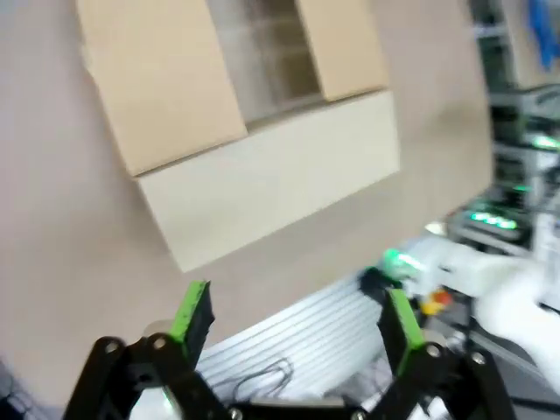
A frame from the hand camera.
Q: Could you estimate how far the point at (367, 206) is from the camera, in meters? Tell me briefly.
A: The camera is 0.566 meters from the point at (367, 206).
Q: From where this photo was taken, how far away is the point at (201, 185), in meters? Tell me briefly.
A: Roughly 0.329 meters from the viewpoint.
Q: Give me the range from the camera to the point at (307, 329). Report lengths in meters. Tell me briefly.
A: Estimated at 0.769 meters.
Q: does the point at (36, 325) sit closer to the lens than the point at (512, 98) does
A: Yes
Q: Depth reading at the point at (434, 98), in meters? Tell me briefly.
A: I'd estimate 0.590 meters.
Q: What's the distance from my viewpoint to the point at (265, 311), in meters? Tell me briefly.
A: Roughly 0.525 meters.
